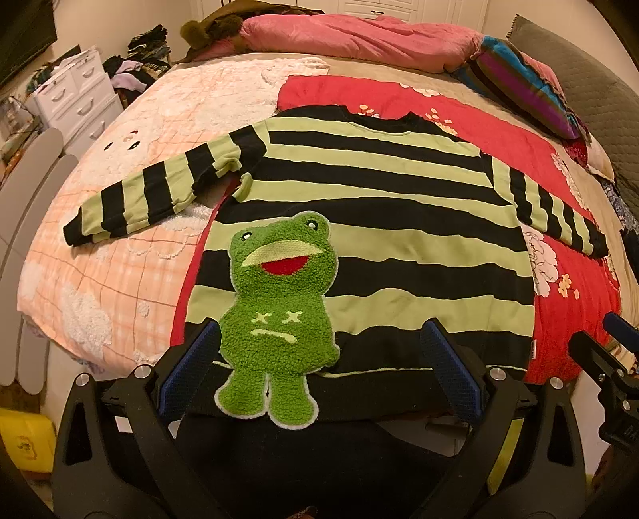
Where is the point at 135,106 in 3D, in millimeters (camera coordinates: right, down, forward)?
(-600, -482, 522)

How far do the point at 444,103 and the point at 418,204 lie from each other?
1.400 ft

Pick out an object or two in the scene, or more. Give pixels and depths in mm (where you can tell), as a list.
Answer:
- peach quilt (120,259): 263 mm
- pink duvet (359,36)

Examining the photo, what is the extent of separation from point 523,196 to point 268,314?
0.475 metres

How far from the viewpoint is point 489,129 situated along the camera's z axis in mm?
453

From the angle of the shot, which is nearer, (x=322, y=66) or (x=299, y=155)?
(x=299, y=155)

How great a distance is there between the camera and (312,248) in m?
0.244

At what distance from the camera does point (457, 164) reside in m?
0.361

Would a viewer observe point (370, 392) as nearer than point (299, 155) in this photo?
Yes

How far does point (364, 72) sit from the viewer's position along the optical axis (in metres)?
0.601

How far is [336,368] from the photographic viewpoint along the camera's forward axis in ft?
0.652

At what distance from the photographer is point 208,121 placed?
1.398 ft

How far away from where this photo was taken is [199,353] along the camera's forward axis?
0.086 meters

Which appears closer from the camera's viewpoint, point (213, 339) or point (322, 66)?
point (213, 339)

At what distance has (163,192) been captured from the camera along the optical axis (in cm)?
31.1

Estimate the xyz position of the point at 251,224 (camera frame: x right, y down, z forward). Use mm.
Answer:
(-75, -33, 263)

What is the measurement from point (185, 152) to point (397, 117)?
1.346 feet

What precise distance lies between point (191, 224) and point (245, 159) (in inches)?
4.54
